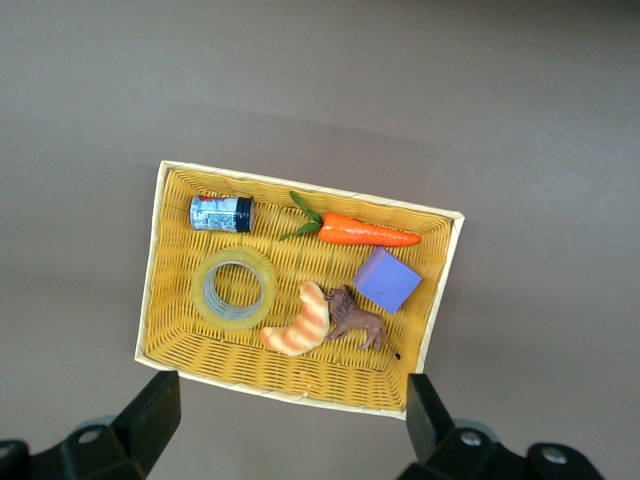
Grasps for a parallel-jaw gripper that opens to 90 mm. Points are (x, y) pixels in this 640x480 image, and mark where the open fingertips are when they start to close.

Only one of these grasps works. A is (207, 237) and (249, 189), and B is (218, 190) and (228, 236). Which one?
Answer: B

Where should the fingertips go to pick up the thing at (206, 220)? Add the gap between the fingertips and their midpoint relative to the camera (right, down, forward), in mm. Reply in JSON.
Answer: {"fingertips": [[224, 191], [224, 234]], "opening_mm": 59, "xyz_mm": [-134, -39, 527]}

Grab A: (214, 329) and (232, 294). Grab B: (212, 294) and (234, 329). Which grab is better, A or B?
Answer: A

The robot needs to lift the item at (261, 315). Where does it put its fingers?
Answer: [[250, 297], [272, 316]]

